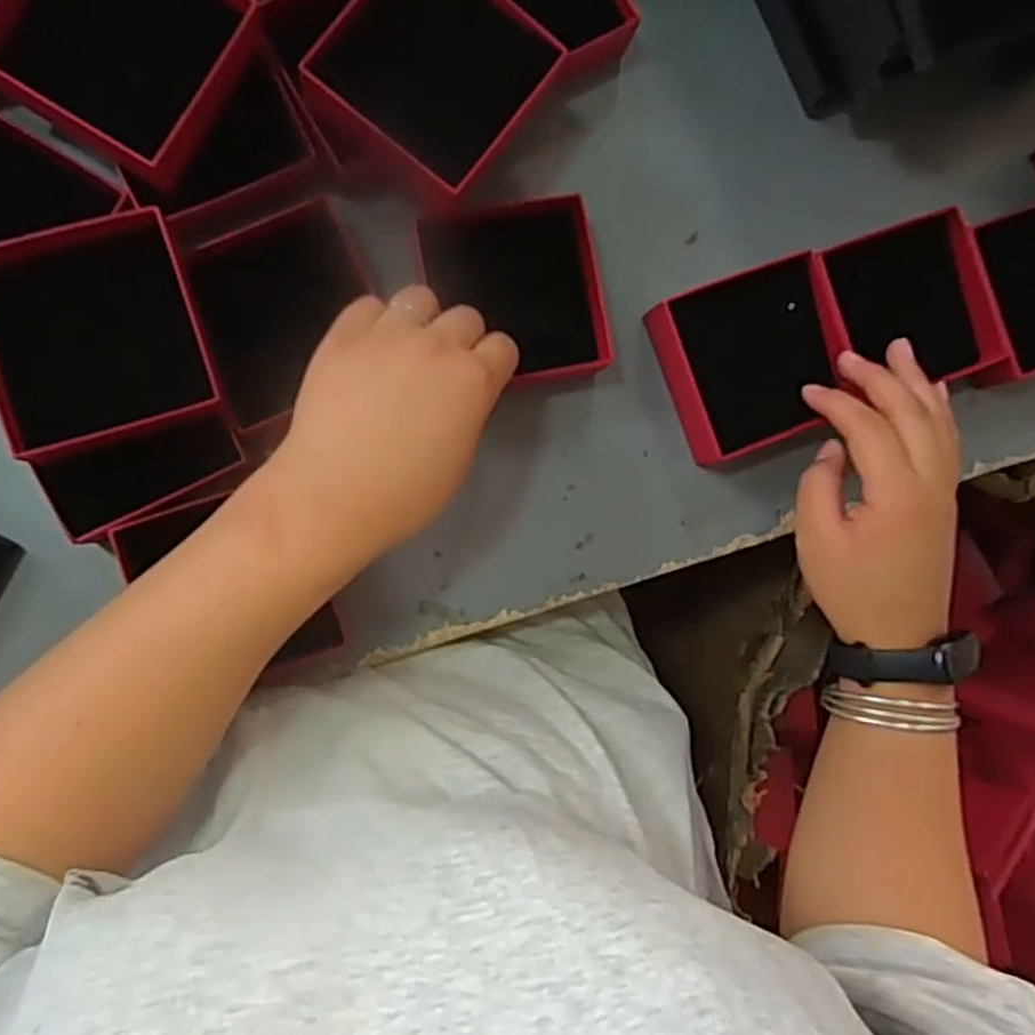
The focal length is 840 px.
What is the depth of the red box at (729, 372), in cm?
44.5
